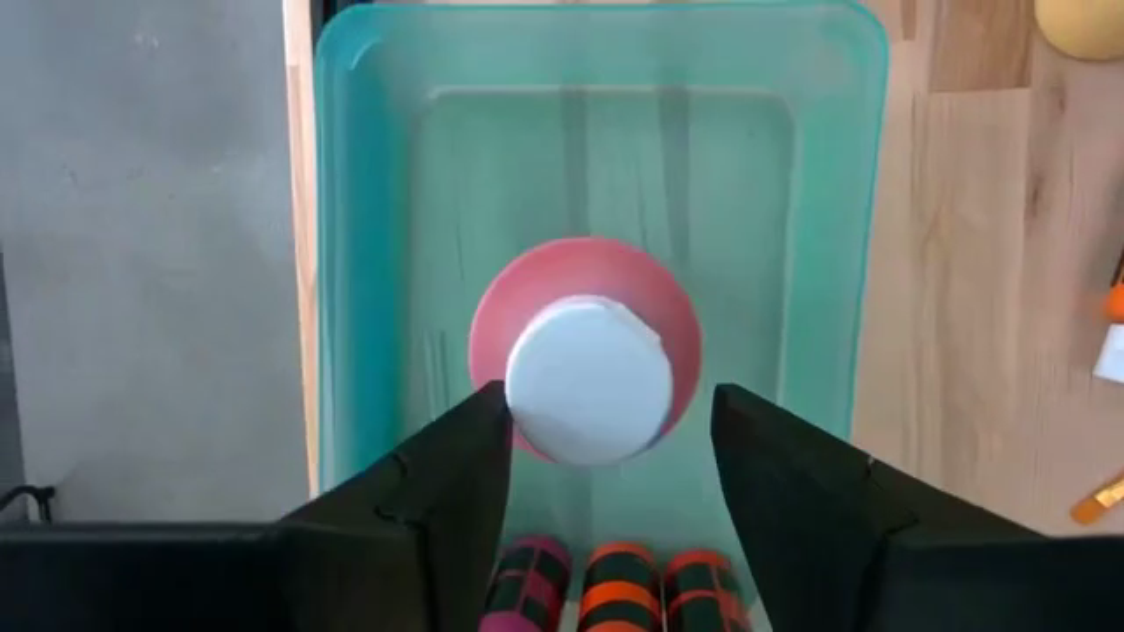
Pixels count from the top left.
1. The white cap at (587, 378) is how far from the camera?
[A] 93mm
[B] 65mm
[A]
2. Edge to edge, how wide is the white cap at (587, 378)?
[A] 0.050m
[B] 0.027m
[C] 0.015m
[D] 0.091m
[B]
